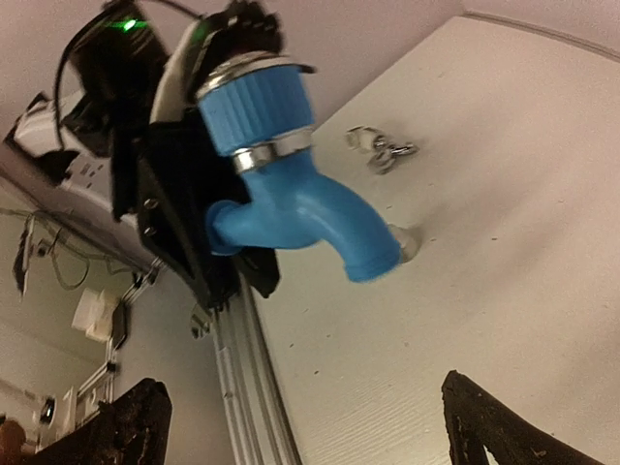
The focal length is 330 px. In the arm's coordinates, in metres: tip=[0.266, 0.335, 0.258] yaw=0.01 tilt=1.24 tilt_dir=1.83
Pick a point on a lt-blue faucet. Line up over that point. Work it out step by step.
Lt-blue faucet: pixel (253, 101)
Spot straight below the gripper: (467, 427)
Gap right in the image ≈ 0.018 m, after correcting for the viewing angle (in raw pixels, the point is left of the landing spot)
Gap up in the image ≈ 0.076 m
Image right, in the arm's axes = (cos(yaw), sin(yaw)) = (cos(0.01), sin(0.01)) = (1.000, 0.010)
Image up, in the arm's axes = (-sin(yaw), cos(yaw)) = (-0.010, 1.000)
Move = gap right × image right + gap up × image up = 0.018 × (1.000, 0.010) + 0.076 × (-0.010, 1.000) = (0.017, 0.076) m
Target = tip + move = (0.266, 0.335) + (0.017, 0.076) = (0.283, 0.411) m
Distance to move = √(0.017² + 0.076²) = 0.078 m
Lined up before moving (within 0.02 m)? 0.078 ≥ 0.02, so no
